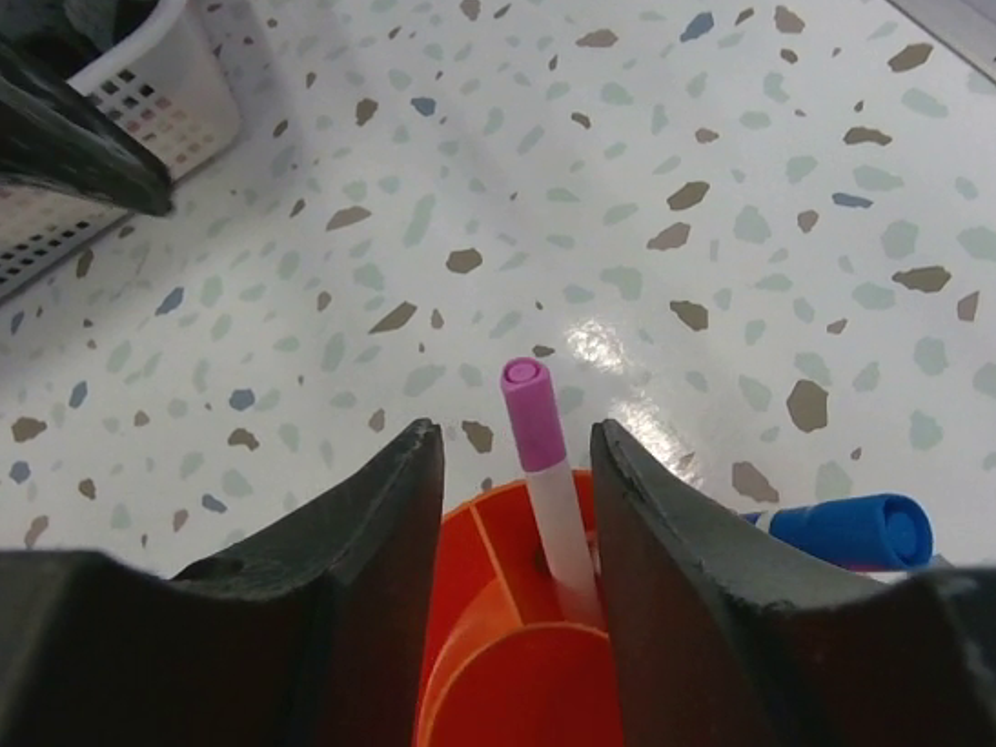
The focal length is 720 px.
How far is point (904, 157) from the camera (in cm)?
30.8
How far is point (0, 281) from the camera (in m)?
0.430
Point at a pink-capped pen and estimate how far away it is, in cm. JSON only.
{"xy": [539, 450], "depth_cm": 18.3}
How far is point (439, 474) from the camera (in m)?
0.145
